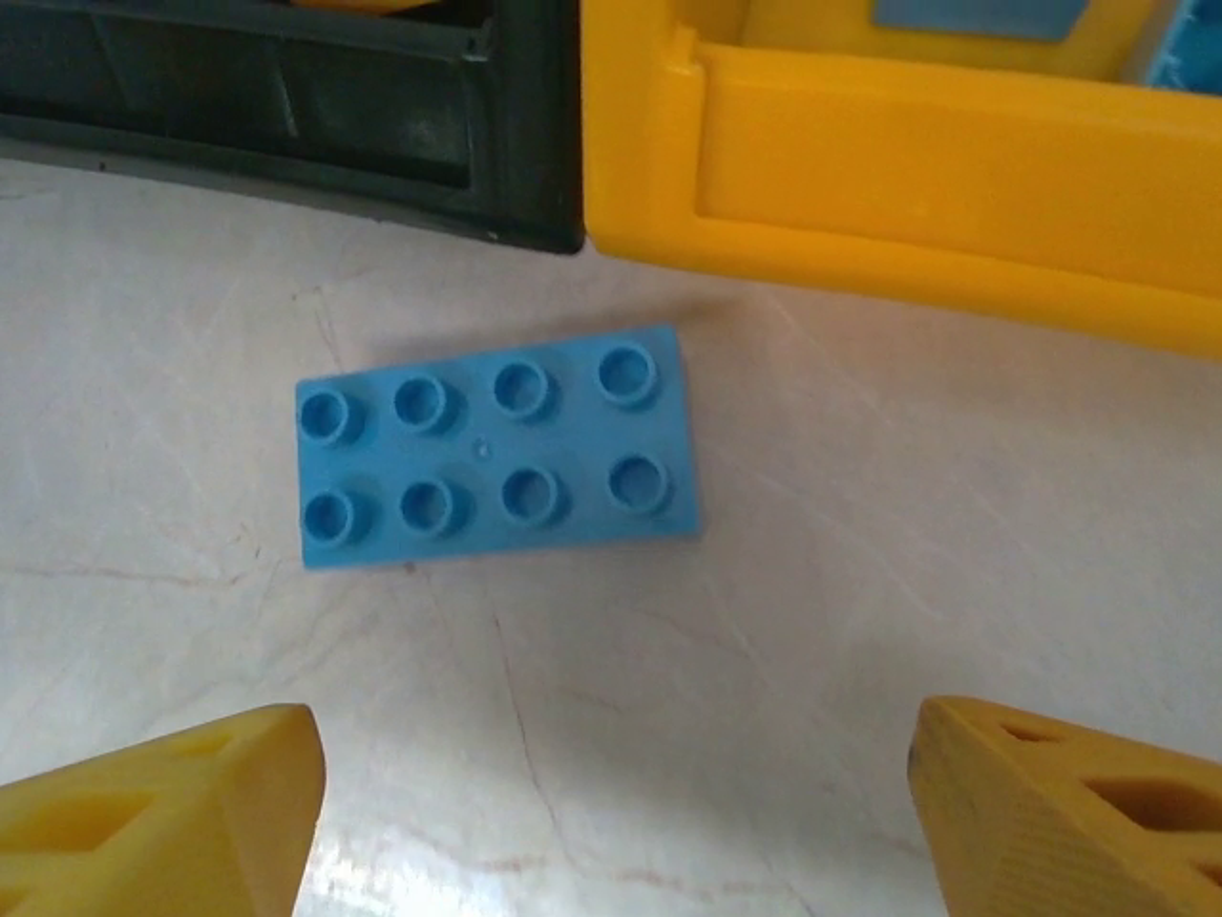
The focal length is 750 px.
Query: To get to the blue lego at pixel (548, 444), must the yellow bin at pixel (791, 142) move right or left in the picture? Format: JSON
Result: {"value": "left"}
Query: Is the width of the blue lego at pixel (548, 444) smaller than 0.5 in? Format: JSON
Result: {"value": false}
Query: In the image, going from the blue lego at pixel (548, 444) to the yellow bin at pixel (791, 142), is the direction up or down? Format: JSON
Result: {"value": "up"}
